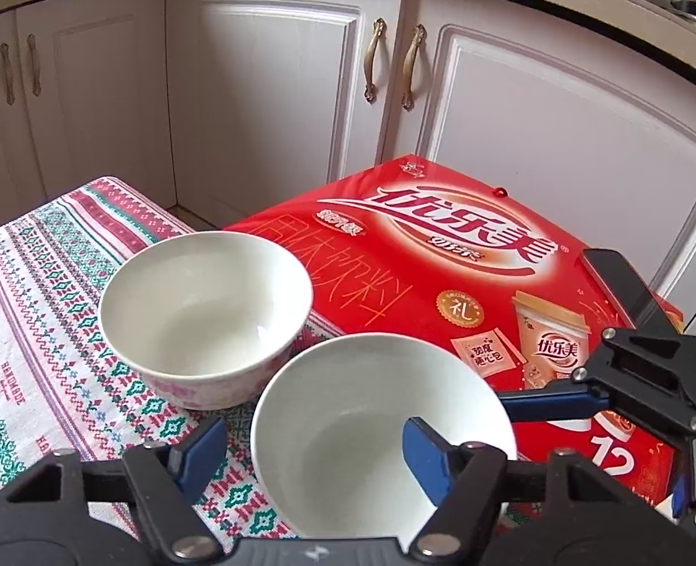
Straight-line distance, the surface at (156,361) to the surface at (575,200): fifty-seven centimetres.
Seen from the camera, the surface at (575,200) lies at a depth of fifty-three centimetres.
Relative to the camera, the surface at (520,226) sits at a depth of forty-four centimetres.
The surface at (162,219) appears at a camera distance of thirty-four centimetres.
The actual distance between the surface at (162,219) and the surface at (561,471) is close to thirty-five centimetres.
Between the surface at (561,471) and the surface at (156,361), the greater distance from the camera belongs to the surface at (156,361).
